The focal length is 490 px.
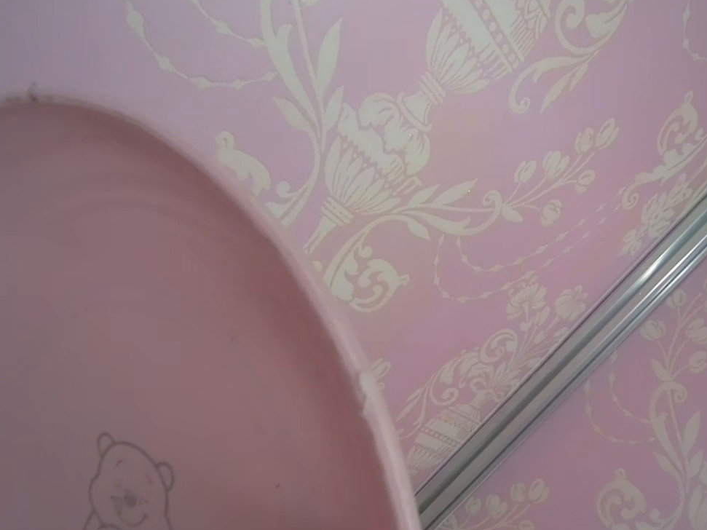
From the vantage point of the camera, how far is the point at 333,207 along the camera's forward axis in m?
0.355

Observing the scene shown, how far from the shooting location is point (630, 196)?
0.447m

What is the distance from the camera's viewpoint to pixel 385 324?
423mm

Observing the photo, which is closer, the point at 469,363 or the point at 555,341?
the point at 469,363

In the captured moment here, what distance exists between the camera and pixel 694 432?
0.418 meters

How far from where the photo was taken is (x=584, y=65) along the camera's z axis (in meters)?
0.366

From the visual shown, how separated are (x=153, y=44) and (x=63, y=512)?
0.217m

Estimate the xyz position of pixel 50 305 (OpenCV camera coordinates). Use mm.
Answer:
(-81, 11, 145)

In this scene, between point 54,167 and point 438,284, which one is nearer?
point 54,167

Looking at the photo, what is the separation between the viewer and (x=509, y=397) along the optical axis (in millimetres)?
531

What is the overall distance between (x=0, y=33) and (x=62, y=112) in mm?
182

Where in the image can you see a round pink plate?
[94, 405]

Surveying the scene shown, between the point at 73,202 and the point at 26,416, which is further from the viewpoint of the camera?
the point at 26,416

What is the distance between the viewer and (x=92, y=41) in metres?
0.271

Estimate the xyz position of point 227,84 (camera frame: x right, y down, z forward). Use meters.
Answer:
(-0.069, -0.095, 0.299)

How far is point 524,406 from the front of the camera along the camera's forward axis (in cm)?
51.8

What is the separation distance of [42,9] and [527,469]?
0.535m

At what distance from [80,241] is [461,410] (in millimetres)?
457
